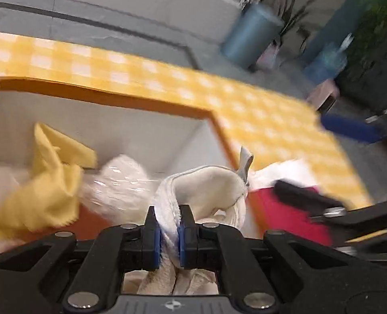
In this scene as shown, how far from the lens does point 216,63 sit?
65.93 inches

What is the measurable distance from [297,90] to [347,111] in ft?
2.725

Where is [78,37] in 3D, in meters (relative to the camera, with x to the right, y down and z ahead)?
(-0.498, -0.522, 1.170)

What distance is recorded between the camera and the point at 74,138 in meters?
0.260

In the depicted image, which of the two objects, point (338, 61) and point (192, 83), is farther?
point (338, 61)

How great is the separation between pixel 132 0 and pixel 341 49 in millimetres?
1954

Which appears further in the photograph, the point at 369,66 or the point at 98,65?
the point at 369,66

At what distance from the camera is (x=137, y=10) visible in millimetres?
1530

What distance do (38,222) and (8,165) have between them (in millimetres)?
75

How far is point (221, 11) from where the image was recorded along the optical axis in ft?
5.555

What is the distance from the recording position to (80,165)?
276 mm

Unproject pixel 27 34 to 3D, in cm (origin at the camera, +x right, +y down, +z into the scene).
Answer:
(-66.8, -49.4, 100.9)

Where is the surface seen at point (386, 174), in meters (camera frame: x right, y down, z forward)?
(1.679, 0.169, 2.215)

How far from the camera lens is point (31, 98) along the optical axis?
0.684 ft

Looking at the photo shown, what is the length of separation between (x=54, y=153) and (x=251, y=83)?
1.627m

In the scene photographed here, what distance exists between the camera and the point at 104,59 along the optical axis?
1.509 feet

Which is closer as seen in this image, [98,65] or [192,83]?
[98,65]

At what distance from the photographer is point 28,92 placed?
0.204 m

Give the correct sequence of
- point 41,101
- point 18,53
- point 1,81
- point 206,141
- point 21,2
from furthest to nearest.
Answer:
point 21,2 → point 18,53 → point 206,141 → point 41,101 → point 1,81

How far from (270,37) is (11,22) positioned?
1432 mm

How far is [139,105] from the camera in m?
0.259

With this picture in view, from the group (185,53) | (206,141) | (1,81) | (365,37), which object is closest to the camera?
(1,81)

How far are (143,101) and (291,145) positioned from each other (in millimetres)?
421
